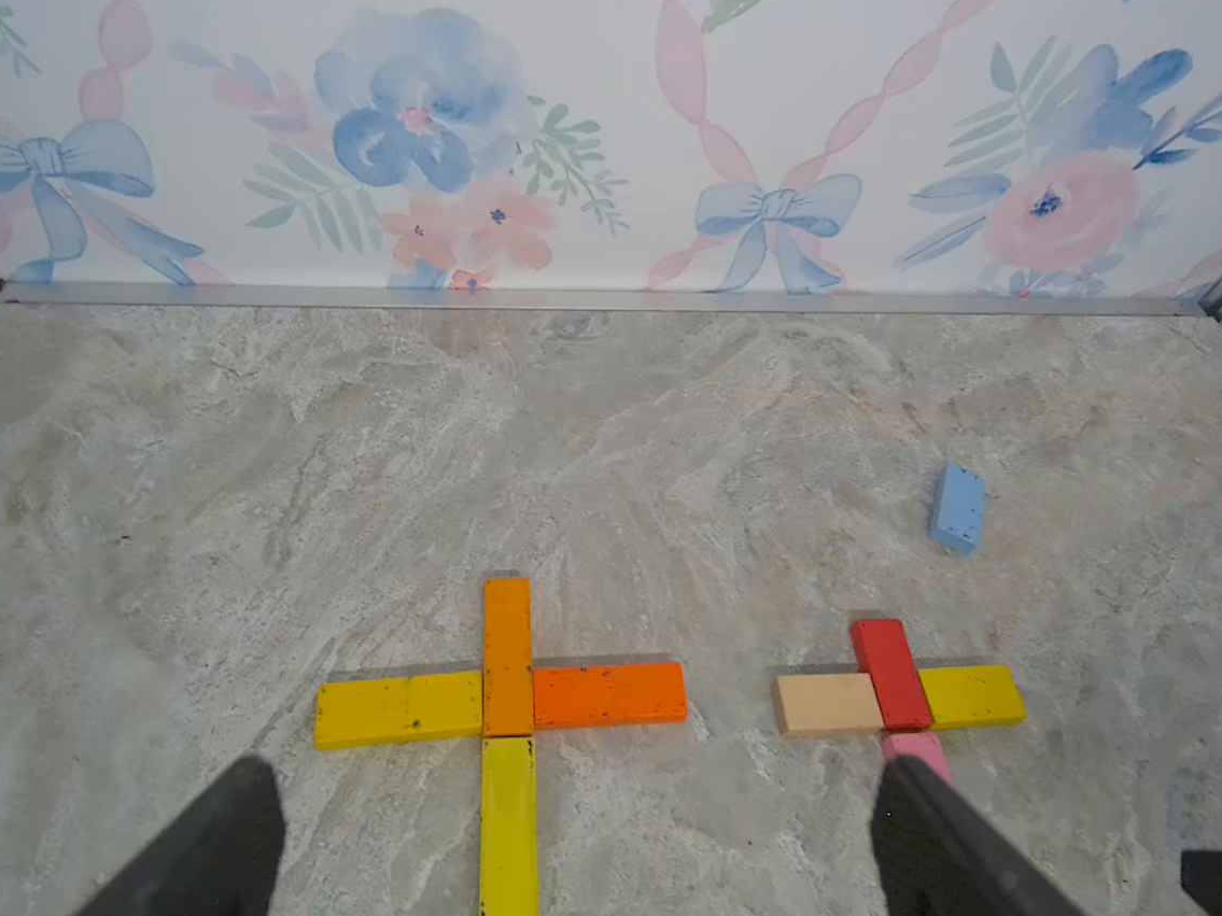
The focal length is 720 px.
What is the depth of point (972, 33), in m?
0.527
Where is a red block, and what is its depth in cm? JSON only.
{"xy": [881, 638], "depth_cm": 45.7}
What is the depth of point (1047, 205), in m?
0.647
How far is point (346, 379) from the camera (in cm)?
55.1
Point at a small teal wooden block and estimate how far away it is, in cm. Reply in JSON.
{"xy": [959, 504], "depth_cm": 52.7}
